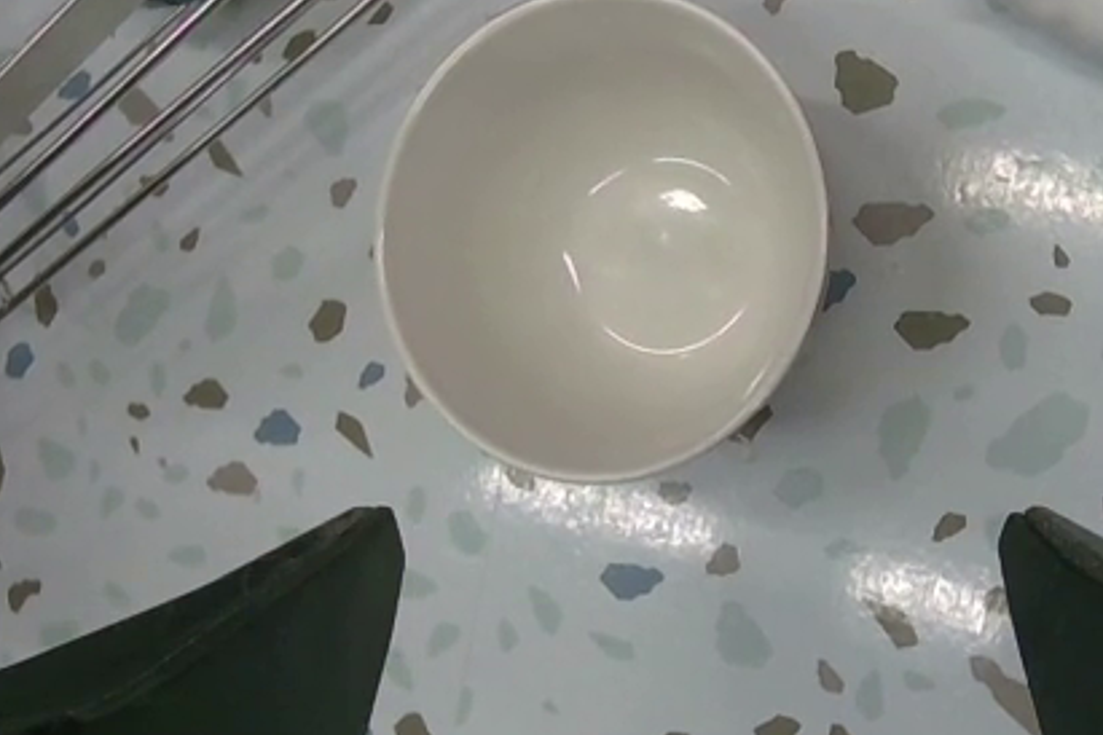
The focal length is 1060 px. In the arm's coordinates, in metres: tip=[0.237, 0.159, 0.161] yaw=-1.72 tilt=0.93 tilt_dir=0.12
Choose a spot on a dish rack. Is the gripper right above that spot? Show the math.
Dish rack: at (97, 173)
Going straight down, the gripper lands at: (886, 474)
Offset right in the picture ≈ -0.236 m
Offset up in the picture ≈ 0.092 m
Picture right, in the arm's axes = (cos(yaw), sin(yaw)) = (cos(-1.72), sin(-1.72)) = (-0.149, -0.989)
Picture up, in the arm's axes = (-sin(yaw), cos(yaw)) = (0.989, -0.149)
Move = offset right × picture right + offset up × picture up = -0.236 × (-0.149, -0.989) + 0.092 × (0.989, -0.149) = (0.126, 0.220) m
Target = tip + move = (0.237, 0.159) + (0.126, 0.220) = (0.363, 0.379) m
Length of the move = √(0.126² + 0.220²) = 0.254 m
Lined up (within 0.02 m)? 0.254 ≥ 0.02, so no
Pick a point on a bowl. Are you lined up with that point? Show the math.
Bowl: at (605, 248)
Going straight down, the gripper lands at: (886, 474)
Offset right in the picture ≈ -0.083 m
Offset up in the picture ≈ 0.066 m
Picture right, in the arm's axes = (cos(yaw), sin(yaw)) = (cos(-1.72), sin(-1.72)) = (-0.149, -0.989)
Picture up, in the arm's axes = (-sin(yaw), cos(yaw)) = (0.989, -0.149)
Move = offset right × picture right + offset up × picture up = -0.083 × (-0.149, -0.989) + 0.066 × (0.989, -0.149) = (0.078, 0.072) m
Target = tip + move = (0.237, 0.159) + (0.078, 0.072) = (0.315, 0.231) m
Length of the move = √(0.078² + 0.072²) = 0.106 m
Lined up (within 0.02 m)? 0.106 ≥ 0.02, so no
